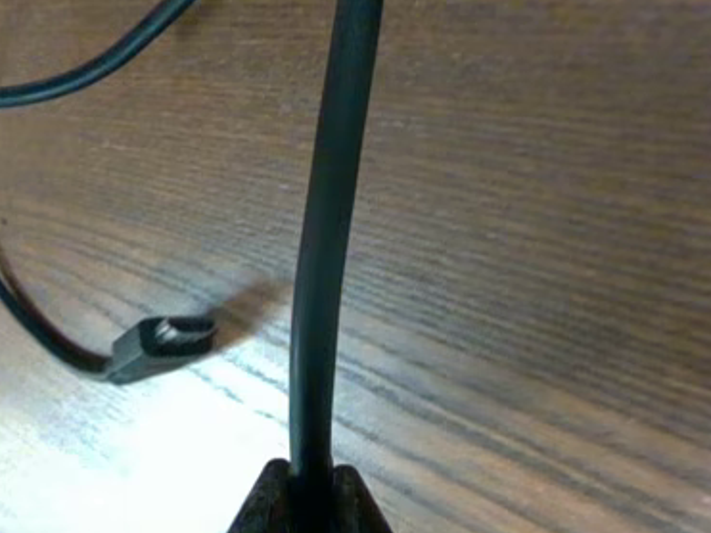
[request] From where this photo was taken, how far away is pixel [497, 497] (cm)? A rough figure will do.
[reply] 13
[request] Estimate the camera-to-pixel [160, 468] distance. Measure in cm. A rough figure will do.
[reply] 19
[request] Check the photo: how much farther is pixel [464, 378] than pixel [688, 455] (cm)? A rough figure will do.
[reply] 2
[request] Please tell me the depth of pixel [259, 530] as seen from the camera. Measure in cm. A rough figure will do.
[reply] 7
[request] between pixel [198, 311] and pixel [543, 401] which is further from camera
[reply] pixel [198, 311]
